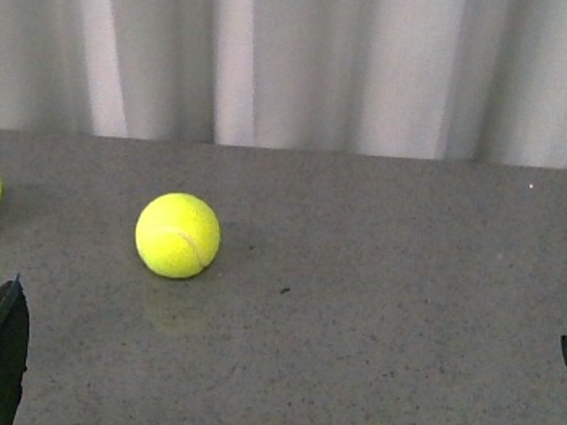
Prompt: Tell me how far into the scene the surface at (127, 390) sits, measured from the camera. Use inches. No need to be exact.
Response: 17

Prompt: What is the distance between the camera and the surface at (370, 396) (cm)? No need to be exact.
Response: 44

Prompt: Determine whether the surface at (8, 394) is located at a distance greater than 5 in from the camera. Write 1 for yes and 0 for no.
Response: 0

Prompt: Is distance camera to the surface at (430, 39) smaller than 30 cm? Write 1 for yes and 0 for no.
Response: 0

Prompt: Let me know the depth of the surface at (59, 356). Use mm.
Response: 454

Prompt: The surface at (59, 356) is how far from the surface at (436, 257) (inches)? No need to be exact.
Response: 13

